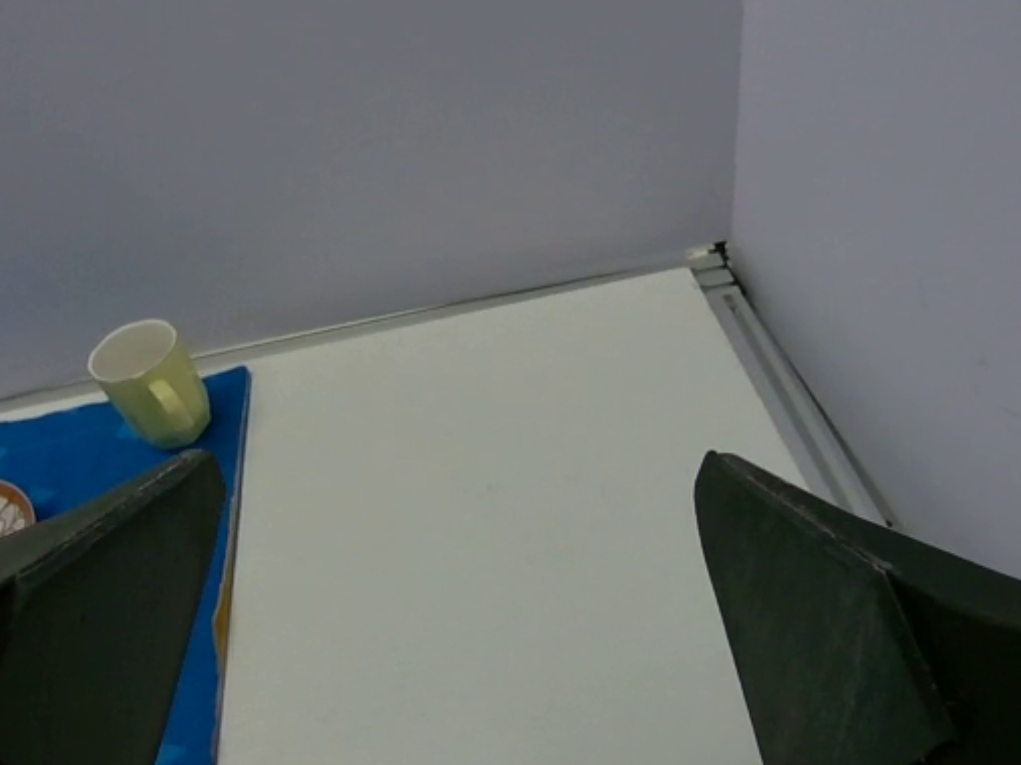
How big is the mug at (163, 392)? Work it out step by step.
Real size ≈ 12.8 cm
Edges: (116, 328), (197, 438)
Apparent size = √((197 - 116)² + (438 - 328)²) = 137 px
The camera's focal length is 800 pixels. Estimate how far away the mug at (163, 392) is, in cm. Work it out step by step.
Distance from the camera = focal length × real size / apparent size = 800 × 12.8 / 137 = 74.7 cm
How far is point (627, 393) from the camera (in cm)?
71.8
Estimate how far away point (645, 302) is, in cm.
80.4
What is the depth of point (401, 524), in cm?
65.9
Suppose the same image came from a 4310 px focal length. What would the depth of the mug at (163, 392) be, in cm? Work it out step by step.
Distance from the camera = focal length × real size / apparent size = 4310 × 12.8 / 137 = 402.7 cm
